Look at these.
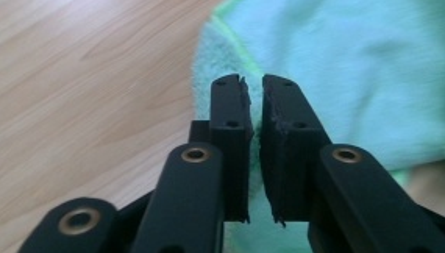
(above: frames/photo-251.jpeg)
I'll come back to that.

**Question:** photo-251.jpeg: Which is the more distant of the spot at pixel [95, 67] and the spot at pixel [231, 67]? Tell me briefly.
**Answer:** Probably the spot at pixel [95, 67].

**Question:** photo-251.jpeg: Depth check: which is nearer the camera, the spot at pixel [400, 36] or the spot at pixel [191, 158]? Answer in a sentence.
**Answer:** That's the spot at pixel [191, 158].

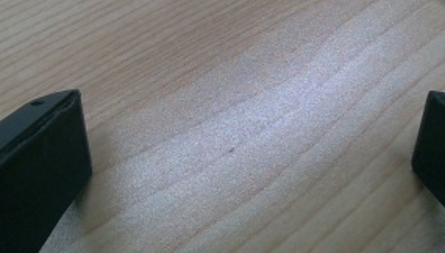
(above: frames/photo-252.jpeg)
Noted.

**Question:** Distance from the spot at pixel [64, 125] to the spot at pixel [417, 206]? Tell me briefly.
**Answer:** Estimated: 0.093 m.

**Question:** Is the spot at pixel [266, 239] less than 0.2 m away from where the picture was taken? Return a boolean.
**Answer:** True

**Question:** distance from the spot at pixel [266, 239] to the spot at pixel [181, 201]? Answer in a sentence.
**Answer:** It comes to 0.025 m.

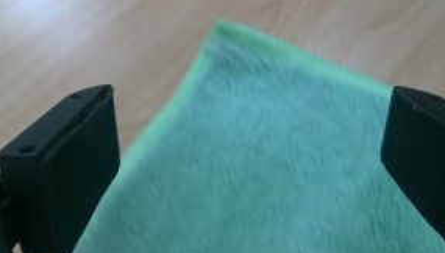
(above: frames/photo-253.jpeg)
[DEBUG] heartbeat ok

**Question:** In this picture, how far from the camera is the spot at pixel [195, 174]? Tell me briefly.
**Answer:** 0.145 m.

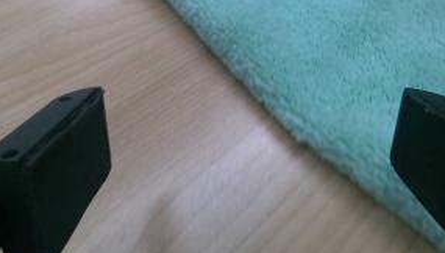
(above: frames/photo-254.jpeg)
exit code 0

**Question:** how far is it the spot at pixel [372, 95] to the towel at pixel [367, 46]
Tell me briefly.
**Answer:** 0.028 m

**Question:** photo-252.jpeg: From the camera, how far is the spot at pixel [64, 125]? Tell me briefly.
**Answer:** 0.075 m, roughly.

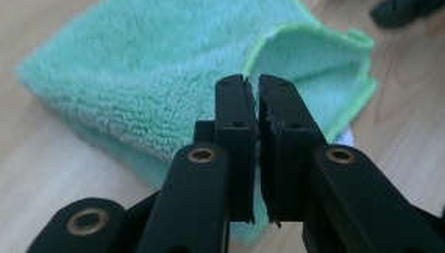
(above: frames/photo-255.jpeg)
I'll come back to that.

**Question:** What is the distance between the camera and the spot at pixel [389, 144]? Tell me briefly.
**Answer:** Close to 0.183 m.

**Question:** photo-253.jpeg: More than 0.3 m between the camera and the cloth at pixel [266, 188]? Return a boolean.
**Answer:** False

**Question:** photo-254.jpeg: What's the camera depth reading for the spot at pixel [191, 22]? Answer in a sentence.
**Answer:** The camera is 0.171 m from the spot at pixel [191, 22].

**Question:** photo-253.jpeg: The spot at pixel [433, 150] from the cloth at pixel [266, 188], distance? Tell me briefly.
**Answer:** ~0.071 m

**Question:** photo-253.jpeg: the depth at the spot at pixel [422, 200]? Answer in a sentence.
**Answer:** The depth is 0.086 m.

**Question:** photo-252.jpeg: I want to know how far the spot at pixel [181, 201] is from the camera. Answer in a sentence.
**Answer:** I'd say 0.094 m.

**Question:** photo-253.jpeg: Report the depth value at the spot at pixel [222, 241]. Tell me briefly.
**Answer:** About 0.133 m from the camera.

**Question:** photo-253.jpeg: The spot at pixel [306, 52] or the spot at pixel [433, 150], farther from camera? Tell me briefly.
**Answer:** The spot at pixel [306, 52].

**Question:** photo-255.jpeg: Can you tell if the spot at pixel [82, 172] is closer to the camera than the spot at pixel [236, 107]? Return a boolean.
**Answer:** False

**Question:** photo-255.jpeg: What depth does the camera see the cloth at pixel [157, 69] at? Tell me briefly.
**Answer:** Estimated at 0.151 m.

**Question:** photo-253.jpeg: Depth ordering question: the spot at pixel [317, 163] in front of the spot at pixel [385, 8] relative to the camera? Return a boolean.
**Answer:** True

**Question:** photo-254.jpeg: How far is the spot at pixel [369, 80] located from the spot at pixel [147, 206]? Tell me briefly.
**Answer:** approx 0.111 m

